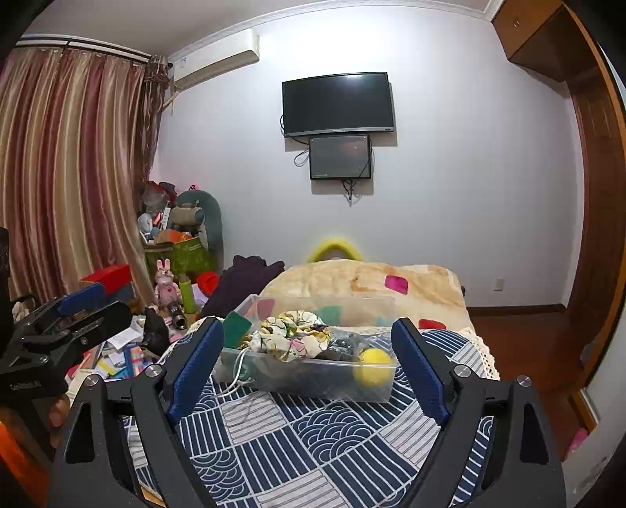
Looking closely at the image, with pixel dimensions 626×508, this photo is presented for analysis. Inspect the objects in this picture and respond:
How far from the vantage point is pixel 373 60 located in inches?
46.91

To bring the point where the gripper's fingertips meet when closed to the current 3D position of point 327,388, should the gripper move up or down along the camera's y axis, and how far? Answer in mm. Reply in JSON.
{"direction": "down", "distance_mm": 117}

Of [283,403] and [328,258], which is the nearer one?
[283,403]

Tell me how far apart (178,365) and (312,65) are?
188.6cm

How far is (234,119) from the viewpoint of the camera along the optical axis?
5.190 ft

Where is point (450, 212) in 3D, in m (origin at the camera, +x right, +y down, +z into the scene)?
(0.947, -0.308, 1.367)

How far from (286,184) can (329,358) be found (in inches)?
59.70

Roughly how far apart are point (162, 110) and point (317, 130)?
63.13 inches

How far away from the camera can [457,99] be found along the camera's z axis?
1113 millimetres

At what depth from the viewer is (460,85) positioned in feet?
3.50

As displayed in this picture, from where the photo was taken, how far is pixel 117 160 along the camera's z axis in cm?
132.8

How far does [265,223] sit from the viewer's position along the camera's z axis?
1.76 m

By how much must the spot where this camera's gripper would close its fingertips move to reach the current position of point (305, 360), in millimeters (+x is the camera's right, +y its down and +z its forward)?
(-2, 75, 122)

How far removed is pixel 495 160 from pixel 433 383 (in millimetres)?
1790

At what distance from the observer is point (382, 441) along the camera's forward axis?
0.20 meters

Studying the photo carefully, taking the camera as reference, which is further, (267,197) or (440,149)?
(267,197)

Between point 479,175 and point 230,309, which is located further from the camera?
point 479,175

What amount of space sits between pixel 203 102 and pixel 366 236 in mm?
1727

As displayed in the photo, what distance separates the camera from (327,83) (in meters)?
1.27

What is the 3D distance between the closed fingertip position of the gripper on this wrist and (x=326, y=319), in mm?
296

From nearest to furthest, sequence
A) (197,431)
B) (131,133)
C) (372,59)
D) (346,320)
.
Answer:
(197,431)
(346,320)
(372,59)
(131,133)

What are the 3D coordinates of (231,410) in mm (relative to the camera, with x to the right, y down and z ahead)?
(-100, 200, 263)

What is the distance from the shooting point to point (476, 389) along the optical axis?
0.06 meters

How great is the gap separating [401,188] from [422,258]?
0.48m

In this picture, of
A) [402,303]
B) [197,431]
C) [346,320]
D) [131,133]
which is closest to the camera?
[197,431]

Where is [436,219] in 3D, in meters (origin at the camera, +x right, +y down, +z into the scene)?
(0.850, -0.261, 1.411)

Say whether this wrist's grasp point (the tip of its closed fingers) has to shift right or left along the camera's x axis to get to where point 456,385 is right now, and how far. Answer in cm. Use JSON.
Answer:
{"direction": "right", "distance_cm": 4.9}
